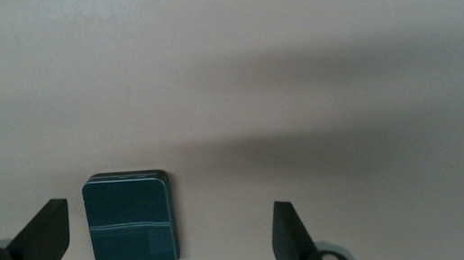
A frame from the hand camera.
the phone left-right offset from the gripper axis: 4.6 cm left.
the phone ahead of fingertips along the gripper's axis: 12.0 cm.
